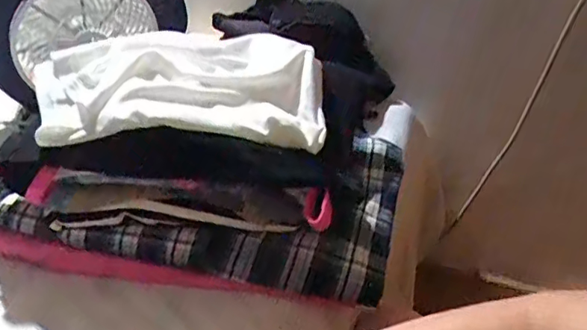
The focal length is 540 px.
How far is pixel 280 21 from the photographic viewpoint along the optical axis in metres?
0.811

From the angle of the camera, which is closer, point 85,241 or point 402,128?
point 85,241

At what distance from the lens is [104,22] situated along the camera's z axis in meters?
0.668

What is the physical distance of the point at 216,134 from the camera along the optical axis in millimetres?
438

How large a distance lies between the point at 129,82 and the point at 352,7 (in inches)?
14.67

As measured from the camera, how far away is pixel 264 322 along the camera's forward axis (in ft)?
1.547

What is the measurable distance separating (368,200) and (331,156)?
63 mm

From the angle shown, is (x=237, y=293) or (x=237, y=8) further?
(x=237, y=8)

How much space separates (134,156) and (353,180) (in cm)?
19.8

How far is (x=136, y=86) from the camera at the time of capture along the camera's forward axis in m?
0.458

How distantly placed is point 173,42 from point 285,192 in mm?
185

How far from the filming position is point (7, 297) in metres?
0.457

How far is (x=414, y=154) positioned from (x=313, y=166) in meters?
0.439

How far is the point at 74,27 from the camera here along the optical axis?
2.153 feet

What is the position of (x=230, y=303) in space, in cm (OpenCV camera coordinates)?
(-5.5, 12.1, 47.2)

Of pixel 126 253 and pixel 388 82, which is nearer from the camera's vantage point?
pixel 126 253

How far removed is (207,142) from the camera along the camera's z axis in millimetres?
438

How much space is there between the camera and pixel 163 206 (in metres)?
0.467

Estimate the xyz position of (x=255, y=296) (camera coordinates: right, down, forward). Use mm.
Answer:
(-33, 115, 473)

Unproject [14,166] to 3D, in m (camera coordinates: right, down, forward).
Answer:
(-0.230, 0.002, 0.444)
